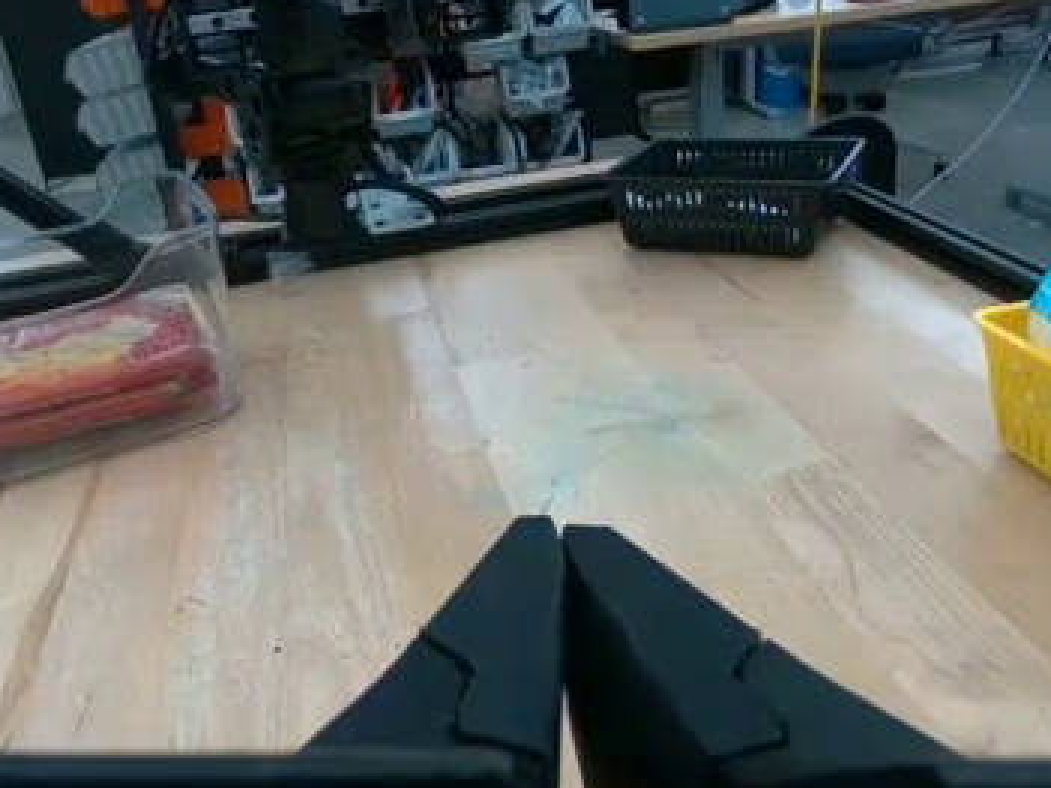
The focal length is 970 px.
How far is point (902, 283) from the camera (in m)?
0.570
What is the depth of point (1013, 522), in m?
0.356
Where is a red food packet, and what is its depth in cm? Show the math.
Position in the image: (52, 379)
Endpoints: (3, 328), (31, 441)
Size in the image = sqrt((31 - 3)**2 + (441 - 328)**2) = 116 px
True size ~ 5.9 cm
Depth = focal length * true size / size in the image = 970 * 5.9 / 116 = 49.3 cm
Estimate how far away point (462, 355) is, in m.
0.557
